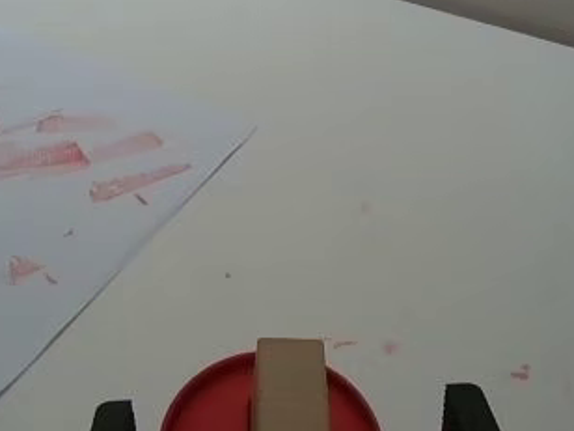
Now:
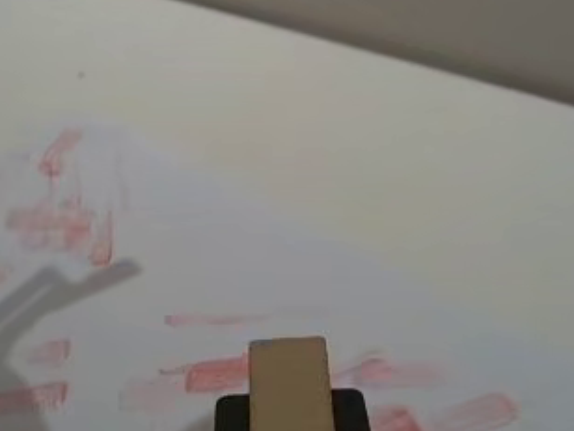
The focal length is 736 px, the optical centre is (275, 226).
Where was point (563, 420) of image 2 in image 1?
[197, 145]
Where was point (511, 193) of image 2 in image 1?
[194, 12]
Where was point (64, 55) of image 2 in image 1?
out of view
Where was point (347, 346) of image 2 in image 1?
[34, 106]
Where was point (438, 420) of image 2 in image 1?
[99, 149]
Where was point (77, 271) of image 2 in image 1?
out of view
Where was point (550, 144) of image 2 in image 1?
out of view
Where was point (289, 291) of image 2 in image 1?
out of view
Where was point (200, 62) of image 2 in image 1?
out of view
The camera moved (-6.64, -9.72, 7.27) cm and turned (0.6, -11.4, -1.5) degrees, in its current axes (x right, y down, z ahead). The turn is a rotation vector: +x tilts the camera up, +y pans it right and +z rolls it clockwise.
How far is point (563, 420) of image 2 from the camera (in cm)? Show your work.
Same point in image 1: (197, 145)
Lens distortion: small
Without the rotation = (197, 145) rotated by (-0.6, 11.4, 1.5) degrees = (346, 153)
Disparity in y = 153 - 420 = -267 px
Pixels from centre = 153 - 226 = -73 px
Depth = (focal length · move down - pixels from centre · move ahead) / disparity = (736 · (-9.72) - (-73) · 7.27) / (-267) = (-7153.92 - (-530.71)) / (-267) = -6623.21 / (-267) = 24.8 cm
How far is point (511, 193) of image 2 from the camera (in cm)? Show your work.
Same point in image 1: (194, 12)
Lens distortion: small
Without the rotation = (194, 12) rotated by (-0.6, 11.4, 1.5) degrees = (346, 21)
Disparity in y = 21 - 193 = -172 px
Pixels from centre = 21 - 226 = -205 px
Depth = (focal length · move down - pixels from centre · move ahead) / disparity = (736 · (-9.72) - (-205) · 7.27) / (-172) = (-7153.92 - (-1490.35)) / (-172) = -5663.57 / (-172) = 32.9 cm
